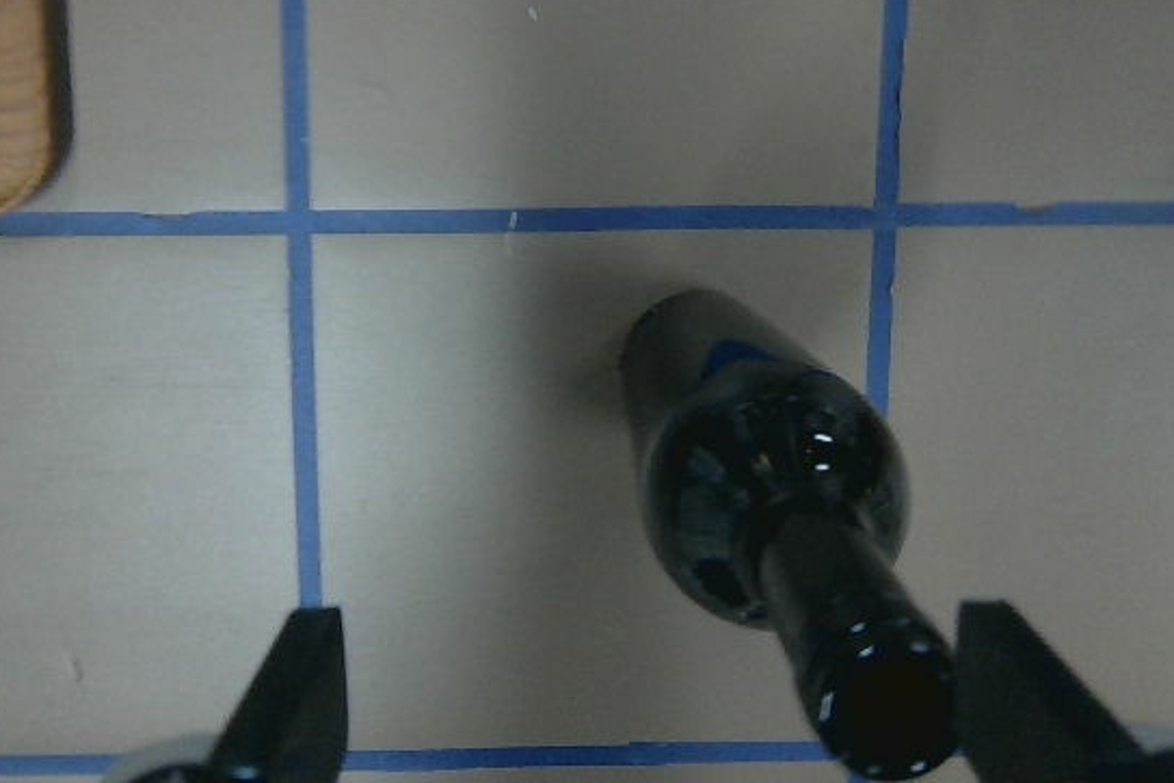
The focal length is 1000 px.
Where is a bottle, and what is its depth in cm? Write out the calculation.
Position in the image: (772, 496)
Edge pixels: (665, 567), (906, 508)
Size in the image = sqrt((906 - 665)^2 + (567 - 508)^2) = 248 px
True size ≈ 7.0 cm
Depth = focal length * true size / size in the image = 1000 * 7.0 / 248 = 28.2 cm
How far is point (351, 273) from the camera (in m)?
0.444
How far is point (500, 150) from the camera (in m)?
0.440
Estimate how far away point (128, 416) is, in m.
0.448
